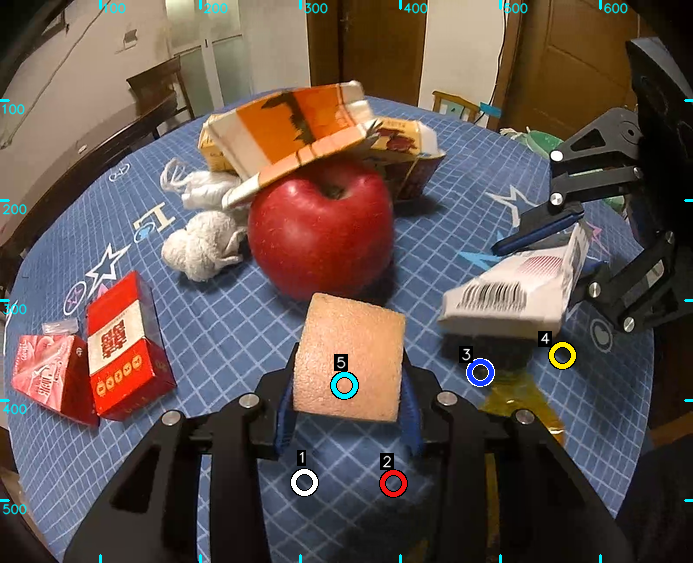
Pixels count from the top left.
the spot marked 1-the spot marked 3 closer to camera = spot marked 1
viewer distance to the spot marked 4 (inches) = 5.1
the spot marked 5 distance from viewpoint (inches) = 3.6
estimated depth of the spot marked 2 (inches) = 3.9
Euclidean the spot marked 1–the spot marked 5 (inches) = 2.3
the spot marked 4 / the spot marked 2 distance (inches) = 5.1
